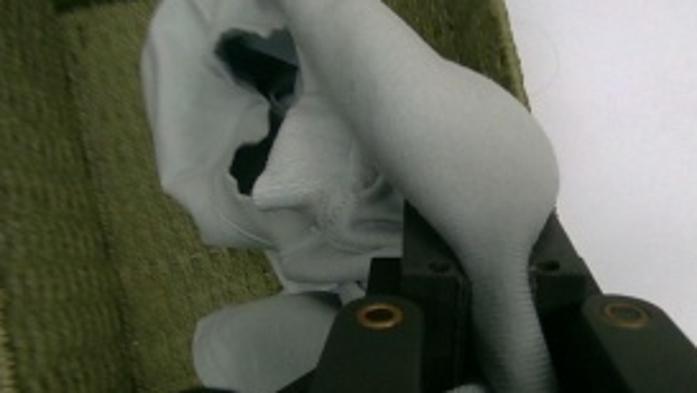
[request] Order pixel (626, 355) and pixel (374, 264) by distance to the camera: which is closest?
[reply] Going with pixel (626, 355).
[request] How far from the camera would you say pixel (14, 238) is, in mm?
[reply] Roughly 280 mm from the viewpoint.
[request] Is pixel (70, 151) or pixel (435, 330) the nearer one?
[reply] Pixel (435, 330) is closer to the camera.
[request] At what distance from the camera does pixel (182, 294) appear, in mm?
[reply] Looks like 366 mm.
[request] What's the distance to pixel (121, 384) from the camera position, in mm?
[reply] That's 344 mm.
